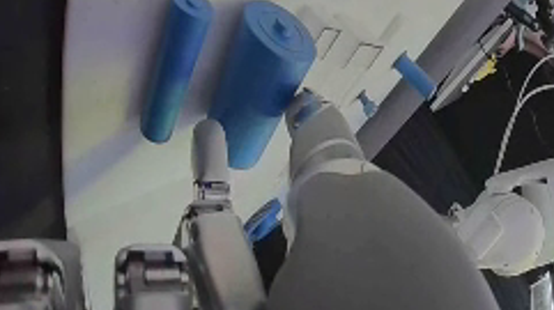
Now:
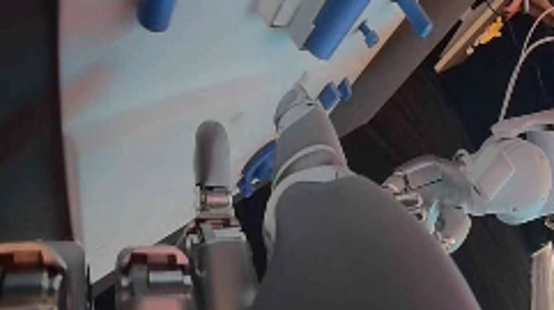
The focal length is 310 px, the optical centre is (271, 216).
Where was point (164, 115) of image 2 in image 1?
[166, 199]
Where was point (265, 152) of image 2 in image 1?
[265, 211]
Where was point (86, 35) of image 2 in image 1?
[89, 144]
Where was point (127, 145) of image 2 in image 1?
[130, 228]
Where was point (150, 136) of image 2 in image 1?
[153, 218]
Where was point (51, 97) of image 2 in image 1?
[56, 198]
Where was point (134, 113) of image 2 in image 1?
[137, 202]
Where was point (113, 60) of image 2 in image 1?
[117, 162]
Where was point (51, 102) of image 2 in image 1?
[56, 201]
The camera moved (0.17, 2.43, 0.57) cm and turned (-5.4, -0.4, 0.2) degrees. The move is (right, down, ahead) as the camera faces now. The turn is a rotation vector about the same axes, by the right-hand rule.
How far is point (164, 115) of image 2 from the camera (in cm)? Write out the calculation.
In image 1: (166, 199)
Lens distortion: too large to triangulate
Depth by eye: about 18.4 cm
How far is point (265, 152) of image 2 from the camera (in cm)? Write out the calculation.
In image 1: (265, 211)
Lens distortion: too large to triangulate
Depth by eye: about 36.5 cm
